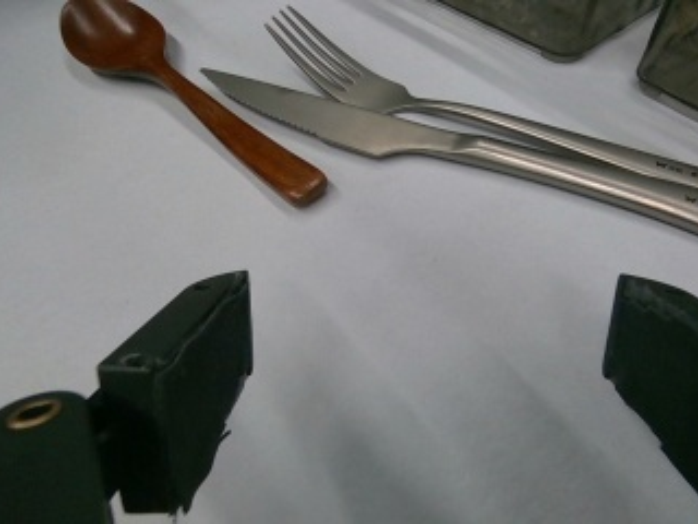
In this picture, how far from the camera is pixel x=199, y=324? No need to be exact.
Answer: 3 inches
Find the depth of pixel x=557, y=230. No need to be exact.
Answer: 6 inches
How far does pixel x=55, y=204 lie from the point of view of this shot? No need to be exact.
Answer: 7 inches
